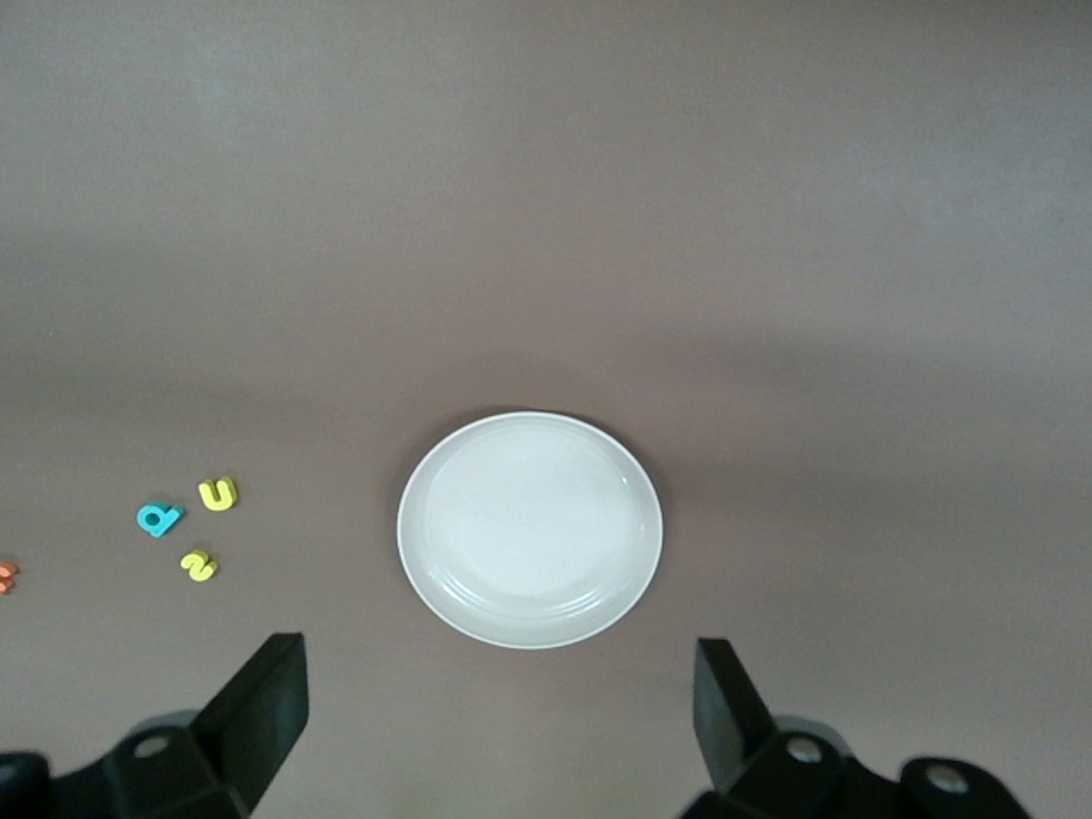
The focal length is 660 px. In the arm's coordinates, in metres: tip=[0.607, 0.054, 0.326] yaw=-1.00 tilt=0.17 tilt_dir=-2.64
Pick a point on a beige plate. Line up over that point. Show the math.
Beige plate: at (529, 529)
Spot straight below the gripper: (535, 367)
Error right in the picture ≈ -0.007 m
Error up in the picture ≈ -0.129 m
Picture right, in the arm's axes = (cos(yaw), sin(yaw)) = (cos(-1.00), sin(-1.00)) = (0.540, -0.841)
Picture up, in the arm's axes = (-sin(yaw), cos(yaw)) = (0.841, 0.540)
Move = error right * picture right + error up * picture up = -0.007 * (0.540, -0.841) + (-0.129) * (0.841, 0.540) = (-0.112, -0.064) m
Target = tip + move = (0.607, 0.054) + (-0.112, -0.064) = (0.495, -0.010) m
Distance to move = sqrt((-0.112)^2 + (-0.064)^2) = 0.129 m
Lined up already (within 0.02 m)? 0.129 >= 0.02, so no
